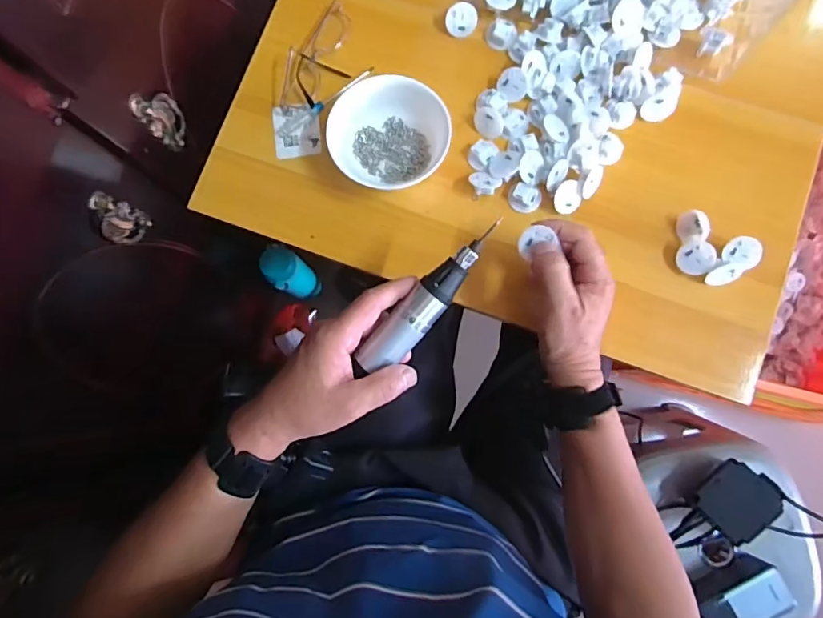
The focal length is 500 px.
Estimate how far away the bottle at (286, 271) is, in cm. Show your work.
Endpoints: (266, 246), (315, 295)
Actual size ~ 11.8 cm
Size in pixels = sqrt((315 - 266)**2 + (295 - 246)**2) = 69 px
Depth = focal length * actual size / size in pixels = 500 * 11.8 / 69 = 85.5 cm
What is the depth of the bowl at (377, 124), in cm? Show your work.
Endpoints: (325, 132), (451, 132)
Actual size ~ 12.6 cm
Size in pixels = 451 - 325 = 126 px
Depth = focal length * actual size / size in pixels = 500 * 12.6 / 126 = 50.0 cm
